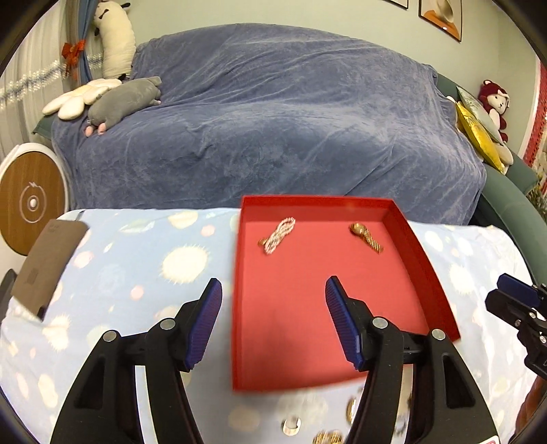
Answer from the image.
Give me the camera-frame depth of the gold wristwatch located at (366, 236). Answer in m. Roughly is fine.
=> ~0.30 m
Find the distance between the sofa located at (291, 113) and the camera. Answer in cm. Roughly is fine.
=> ~72 cm
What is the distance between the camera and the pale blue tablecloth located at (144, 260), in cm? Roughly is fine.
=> ~26 cm
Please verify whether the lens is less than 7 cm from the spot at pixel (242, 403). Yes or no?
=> No
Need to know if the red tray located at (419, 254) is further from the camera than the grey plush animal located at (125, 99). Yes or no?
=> No
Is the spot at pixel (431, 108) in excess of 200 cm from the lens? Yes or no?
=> No
